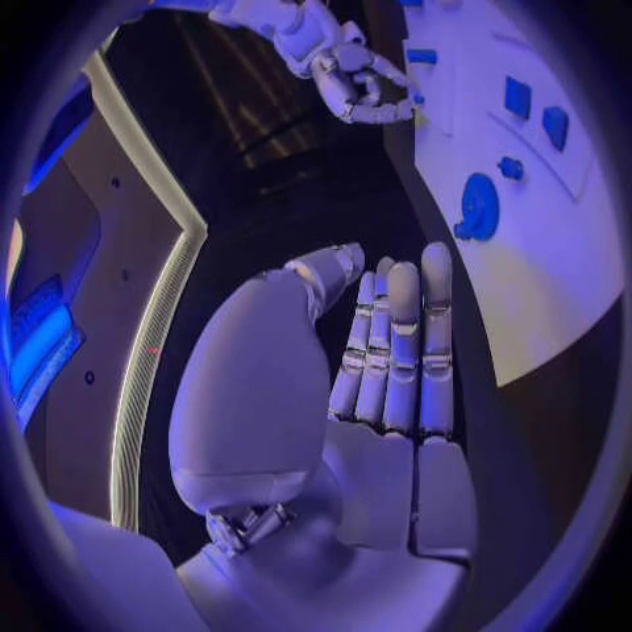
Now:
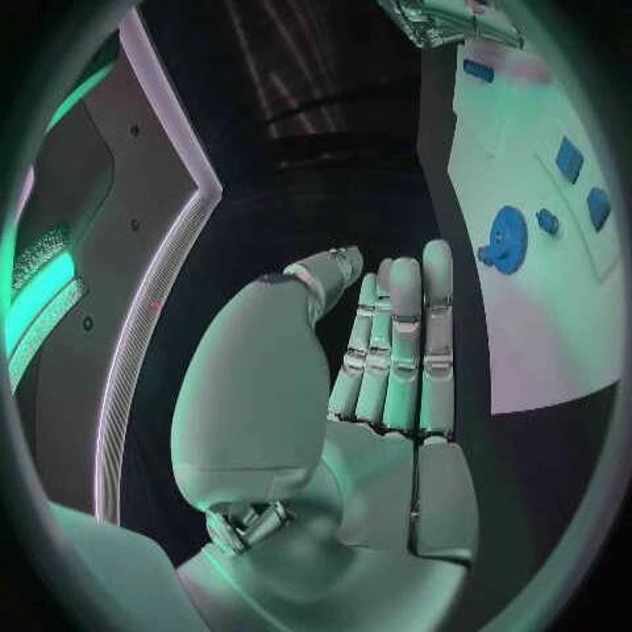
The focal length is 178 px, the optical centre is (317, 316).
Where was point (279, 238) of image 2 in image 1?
[267, 264]
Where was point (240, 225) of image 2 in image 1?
[228, 259]
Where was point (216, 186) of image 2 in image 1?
[201, 224]
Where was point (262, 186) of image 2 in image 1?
[245, 216]
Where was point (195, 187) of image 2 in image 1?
[180, 229]
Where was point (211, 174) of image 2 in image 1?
[194, 213]
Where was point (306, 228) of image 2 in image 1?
[291, 249]
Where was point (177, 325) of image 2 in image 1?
[177, 367]
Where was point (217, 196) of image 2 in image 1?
[203, 234]
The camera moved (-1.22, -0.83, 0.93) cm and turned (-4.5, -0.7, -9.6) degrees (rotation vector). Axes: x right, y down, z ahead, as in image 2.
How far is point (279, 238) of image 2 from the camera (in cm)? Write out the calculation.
Same point in image 1: (267, 264)
Lens distortion: too large to triangulate
Depth by eye ~ 94.2 cm
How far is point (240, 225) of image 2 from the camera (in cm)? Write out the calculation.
Same point in image 1: (228, 259)
Lens distortion: too large to triangulate
Depth by eye ~ 109.9 cm
